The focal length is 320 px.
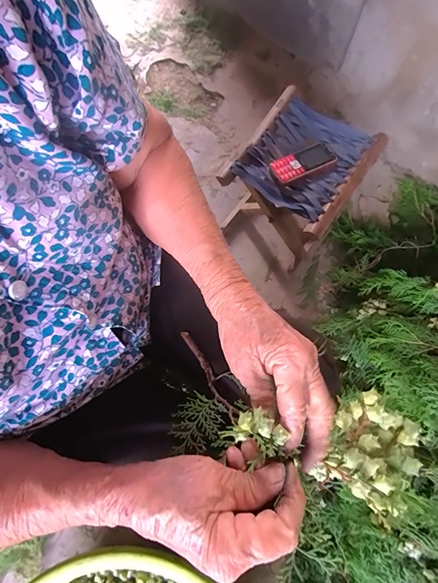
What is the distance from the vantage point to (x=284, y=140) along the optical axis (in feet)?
2.126

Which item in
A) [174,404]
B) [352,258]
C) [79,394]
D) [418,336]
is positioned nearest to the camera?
[79,394]

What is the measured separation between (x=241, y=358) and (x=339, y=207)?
17.99 inches

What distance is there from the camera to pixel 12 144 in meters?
0.190

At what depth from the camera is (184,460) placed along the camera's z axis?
0.223 metres

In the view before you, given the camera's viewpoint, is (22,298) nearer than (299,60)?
Yes

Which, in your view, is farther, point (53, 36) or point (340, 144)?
point (340, 144)

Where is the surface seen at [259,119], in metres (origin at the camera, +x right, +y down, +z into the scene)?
(0.115, -0.491, 0.917)

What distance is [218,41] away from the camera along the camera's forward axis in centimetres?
99.9

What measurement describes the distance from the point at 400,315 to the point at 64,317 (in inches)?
24.66

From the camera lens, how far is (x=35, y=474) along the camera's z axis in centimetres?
24.2

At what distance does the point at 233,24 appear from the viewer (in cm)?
105.7

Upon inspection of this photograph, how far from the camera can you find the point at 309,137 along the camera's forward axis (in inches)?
25.54

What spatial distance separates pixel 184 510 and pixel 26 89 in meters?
0.260

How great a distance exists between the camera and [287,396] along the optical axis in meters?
0.229

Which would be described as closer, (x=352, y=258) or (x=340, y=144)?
(x=340, y=144)

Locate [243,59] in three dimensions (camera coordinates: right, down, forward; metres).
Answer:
(0.079, -0.744, 1.030)

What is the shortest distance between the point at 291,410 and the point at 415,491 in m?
0.374

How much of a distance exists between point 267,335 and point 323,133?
56.1cm

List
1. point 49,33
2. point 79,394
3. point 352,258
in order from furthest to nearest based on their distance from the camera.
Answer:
point 352,258
point 79,394
point 49,33

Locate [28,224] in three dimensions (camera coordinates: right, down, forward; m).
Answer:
(-0.126, -0.044, 0.212)

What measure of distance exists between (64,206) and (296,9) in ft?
3.386

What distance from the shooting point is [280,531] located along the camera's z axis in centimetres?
19.7
